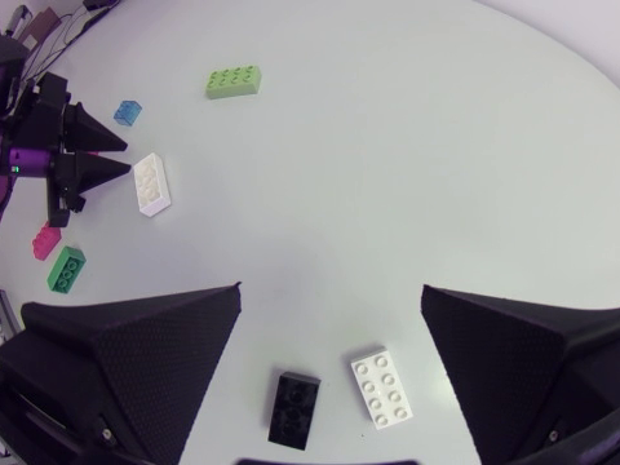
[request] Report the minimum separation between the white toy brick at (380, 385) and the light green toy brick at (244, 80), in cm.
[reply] 29.2
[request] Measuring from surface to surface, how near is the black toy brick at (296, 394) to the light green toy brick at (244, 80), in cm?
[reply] 28.9
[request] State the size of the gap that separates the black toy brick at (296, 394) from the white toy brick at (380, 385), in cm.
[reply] 2.6
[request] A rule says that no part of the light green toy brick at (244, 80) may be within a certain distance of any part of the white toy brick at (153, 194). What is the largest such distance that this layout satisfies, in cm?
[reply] 9.5
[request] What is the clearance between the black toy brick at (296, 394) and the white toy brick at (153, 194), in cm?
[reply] 20.0
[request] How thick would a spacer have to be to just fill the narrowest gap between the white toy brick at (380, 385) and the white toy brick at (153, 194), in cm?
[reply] 23.1
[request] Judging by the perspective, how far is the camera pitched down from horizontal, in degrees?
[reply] 72
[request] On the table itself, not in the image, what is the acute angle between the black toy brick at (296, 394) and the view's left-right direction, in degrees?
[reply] 78
